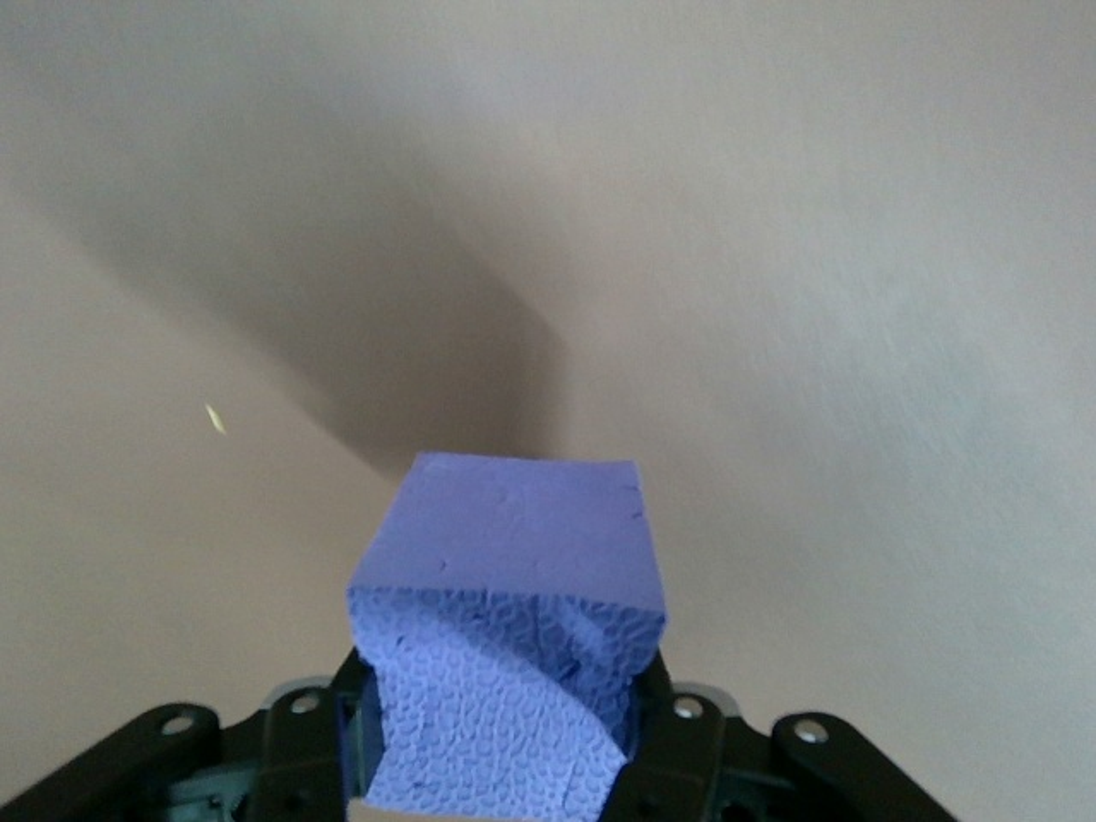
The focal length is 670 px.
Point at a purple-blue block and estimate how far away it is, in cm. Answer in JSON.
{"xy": [507, 612], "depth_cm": 12.1}
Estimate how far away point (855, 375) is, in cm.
21.2
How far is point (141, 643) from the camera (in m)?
0.29
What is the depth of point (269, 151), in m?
0.19
